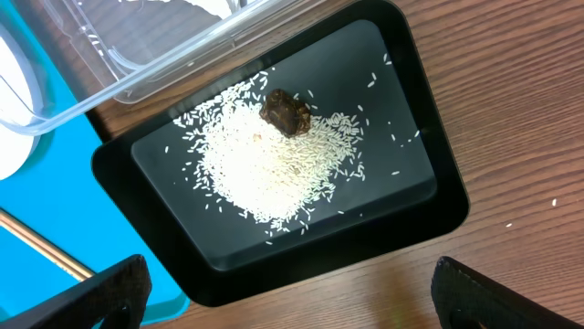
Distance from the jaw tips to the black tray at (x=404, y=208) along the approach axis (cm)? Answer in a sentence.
In the pointing direction, the distance still to close between the jaws and the black tray at (x=404, y=208) is 16.2 centimeters.

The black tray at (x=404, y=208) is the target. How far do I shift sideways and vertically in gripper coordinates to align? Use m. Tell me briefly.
Move 0.106 meters right and 0.082 meters down.

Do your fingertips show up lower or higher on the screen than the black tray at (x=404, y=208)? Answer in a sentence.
The fingertips are lower in the picture.

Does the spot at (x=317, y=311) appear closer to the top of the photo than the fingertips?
No.

